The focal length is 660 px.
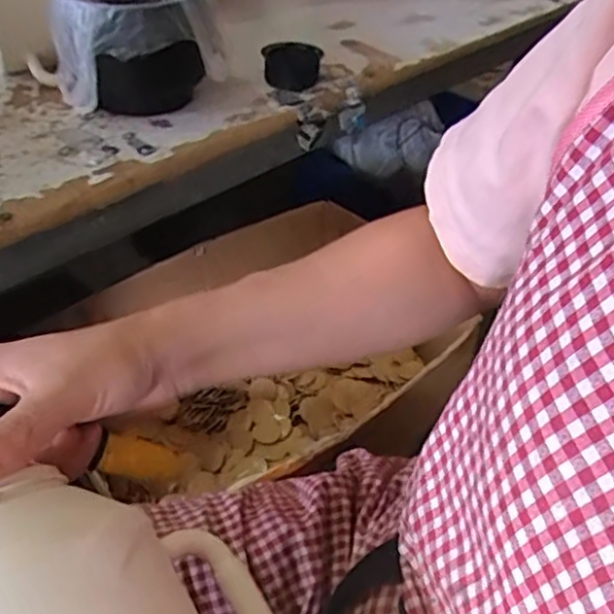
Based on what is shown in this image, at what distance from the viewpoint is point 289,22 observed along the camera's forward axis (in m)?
1.016

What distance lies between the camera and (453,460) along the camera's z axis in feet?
0.959

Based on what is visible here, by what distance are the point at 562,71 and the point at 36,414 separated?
0.872 ft

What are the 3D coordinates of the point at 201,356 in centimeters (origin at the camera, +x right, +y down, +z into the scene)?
(-5.7, 2.7, 35.3)

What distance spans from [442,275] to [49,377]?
0.234m

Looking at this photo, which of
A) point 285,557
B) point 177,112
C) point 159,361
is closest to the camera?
point 159,361

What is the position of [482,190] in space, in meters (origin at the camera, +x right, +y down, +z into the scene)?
(0.090, -0.059, 0.355)

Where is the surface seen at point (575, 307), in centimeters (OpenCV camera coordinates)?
(9.0, 0.1, 22.9)

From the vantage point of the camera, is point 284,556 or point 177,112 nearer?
point 284,556

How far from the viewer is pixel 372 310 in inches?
15.77

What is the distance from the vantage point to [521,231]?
34.7 centimetres

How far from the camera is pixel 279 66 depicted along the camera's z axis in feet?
2.518

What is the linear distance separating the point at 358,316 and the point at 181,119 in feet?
1.301

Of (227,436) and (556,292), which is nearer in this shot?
(556,292)

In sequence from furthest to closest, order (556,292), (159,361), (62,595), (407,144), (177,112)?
(407,144) > (177,112) > (159,361) > (556,292) > (62,595)

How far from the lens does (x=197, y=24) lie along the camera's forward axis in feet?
2.175

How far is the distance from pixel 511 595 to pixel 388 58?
746mm

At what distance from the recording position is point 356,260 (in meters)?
0.402

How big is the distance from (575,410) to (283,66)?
0.638 m

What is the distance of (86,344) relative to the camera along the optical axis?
1.037 ft

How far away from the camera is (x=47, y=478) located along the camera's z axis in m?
0.269

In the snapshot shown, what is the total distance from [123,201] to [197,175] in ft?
0.288

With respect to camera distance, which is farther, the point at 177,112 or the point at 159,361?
the point at 177,112
